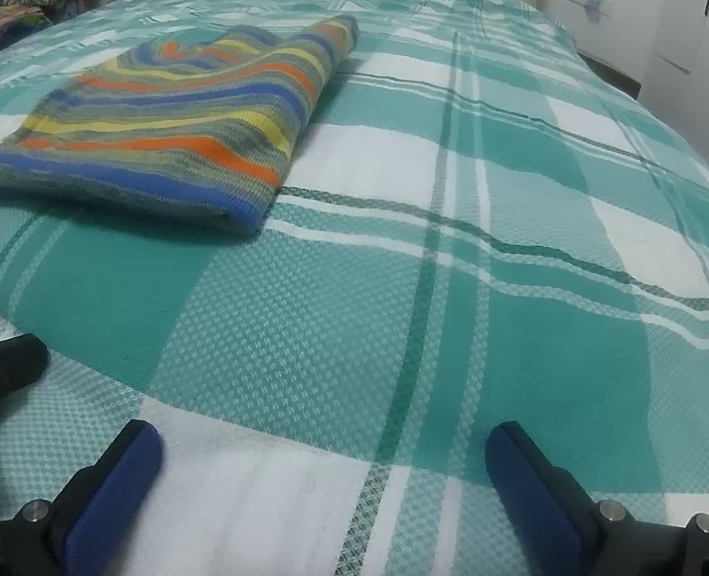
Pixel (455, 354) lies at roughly 0.113 m from the camera.
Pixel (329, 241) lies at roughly 0.138 m from the camera.
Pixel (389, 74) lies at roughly 0.276 m from the camera.
